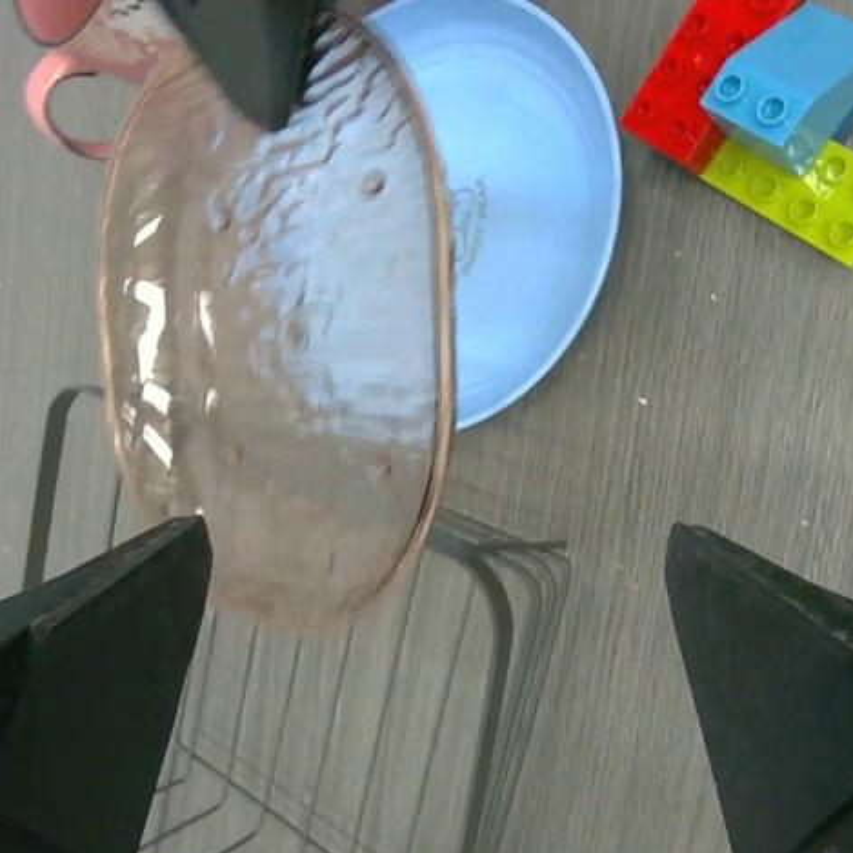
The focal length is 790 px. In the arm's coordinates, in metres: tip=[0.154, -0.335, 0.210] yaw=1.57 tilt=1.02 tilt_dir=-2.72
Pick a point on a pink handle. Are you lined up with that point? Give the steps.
Pink handle: pixel (55, 68)
Going straight down, the gripper lands at: (710, 494)
Offset right in the picture ≈ -0.262 m
Offset up in the picture ≈ 0.193 m
Picture right, in the arm's axes = (cos(yaw), sin(yaw)) = (cos(1.57), sin(1.57)) = (0.001, 1.000)
Picture up, in the arm's axes = (-sin(yaw), cos(yaw)) = (-1.000, 0.001)
Move = offset right × picture right + offset up × picture up = -0.262 × (0.001, 1.000) + 0.193 × (-1.000, 0.001) = (-0.193, -0.262) m
Target = tip + move = (0.154, -0.335) + (-0.193, -0.262) = (-0.039, -0.597) m
Distance to move = √((-0.193)² + (-0.262)²) = 0.325 m
Lined up (within 0.02 m)? 0.325 ≥ 0.02, so no
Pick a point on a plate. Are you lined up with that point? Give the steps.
Plate: pixel (504, 77)
Going straight down, the gripper lands at: (710, 494)
Offset right in the picture ≈ -0.084 m
Offset up in the picture ≈ 0.183 m
Picture right, in the arm's axes = (cos(yaw), sin(yaw)) = (cos(1.57), sin(1.57)) = (0.001, 1.000)
Picture up, in the arm's axes = (-sin(yaw), cos(yaw)) = (-1.000, 0.001)
Move = offset right × picture right + offset up × picture up = -0.084 × (0.001, 1.000) + 0.183 × (-1.000, 0.001) = (-0.183, -0.084) m
Target = tip + move = (0.154, -0.335) + (-0.183, -0.084) = (-0.029, -0.419) m
Distance to move = √((-0.183)² + (-0.084)²) = 0.201 m
Lined up (within 0.02 m)? 0.201 ≥ 0.02, so no
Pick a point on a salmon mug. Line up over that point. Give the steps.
Salmon mug: pixel (110, 37)
Going straight down, the gripper lands at: (710, 494)
Offset right in the picture ≈ -0.226 m
Offset up in the picture ≈ 0.198 m
Picture right, in the arm's axes = (cos(yaw), sin(yaw)) = (cos(1.57), sin(1.57)) = (0.001, 1.000)
Picture up, in the arm's axes = (-sin(yaw), cos(yaw)) = (-1.000, 0.001)
Move = offset right × picture right + offset up × picture up = -0.226 × (0.001, 1.000) + 0.198 × (-1.000, 0.001) = (-0.198, -0.226) m
Target = tip + move = (0.154, -0.335) + (-0.198, -0.226) = (-0.044, -0.561) m
Distance to move = √((-0.198)² + (-0.226)²) = 0.300 m
Lined up before the move (within 0.02 m)? 0.300 ≥ 0.02, so no
